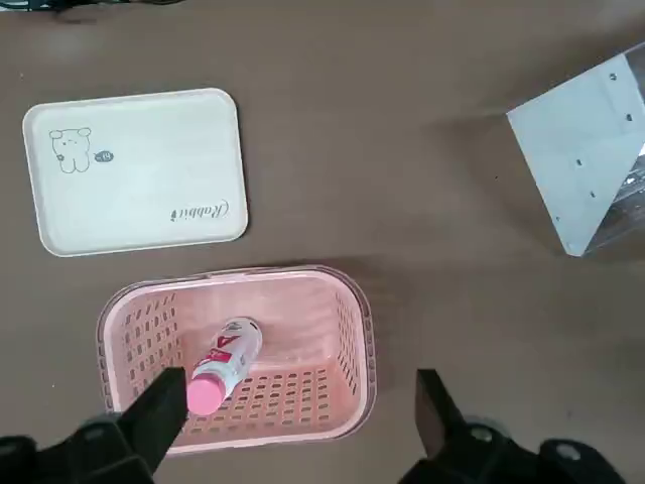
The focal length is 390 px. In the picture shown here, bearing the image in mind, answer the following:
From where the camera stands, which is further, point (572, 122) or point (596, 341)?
point (596, 341)

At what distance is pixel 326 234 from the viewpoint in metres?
0.588

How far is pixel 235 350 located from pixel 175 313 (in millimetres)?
154

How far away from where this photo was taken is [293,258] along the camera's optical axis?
1.935 feet

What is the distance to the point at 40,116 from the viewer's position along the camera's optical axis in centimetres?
56.2

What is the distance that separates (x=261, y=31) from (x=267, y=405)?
521 millimetres

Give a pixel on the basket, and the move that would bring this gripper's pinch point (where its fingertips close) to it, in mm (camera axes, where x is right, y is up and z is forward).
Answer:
[360, 343], offset (47, -54, 270)

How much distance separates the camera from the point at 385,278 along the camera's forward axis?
23.44 inches

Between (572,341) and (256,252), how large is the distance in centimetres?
51.3

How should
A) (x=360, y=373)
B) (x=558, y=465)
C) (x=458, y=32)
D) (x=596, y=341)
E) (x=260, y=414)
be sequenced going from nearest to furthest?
(x=558, y=465)
(x=360, y=373)
(x=260, y=414)
(x=458, y=32)
(x=596, y=341)

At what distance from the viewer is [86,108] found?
56.3 cm

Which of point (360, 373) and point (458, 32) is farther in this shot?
point (458, 32)

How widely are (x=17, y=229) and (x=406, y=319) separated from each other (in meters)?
0.599

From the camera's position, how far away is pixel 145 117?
565mm

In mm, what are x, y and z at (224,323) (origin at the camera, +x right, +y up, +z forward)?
(-151, -115, 592)

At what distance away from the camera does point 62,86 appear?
562mm

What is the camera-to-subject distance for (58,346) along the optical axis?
0.592m

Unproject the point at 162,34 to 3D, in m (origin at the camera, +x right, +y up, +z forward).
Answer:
(-0.233, 0.307, 0.559)
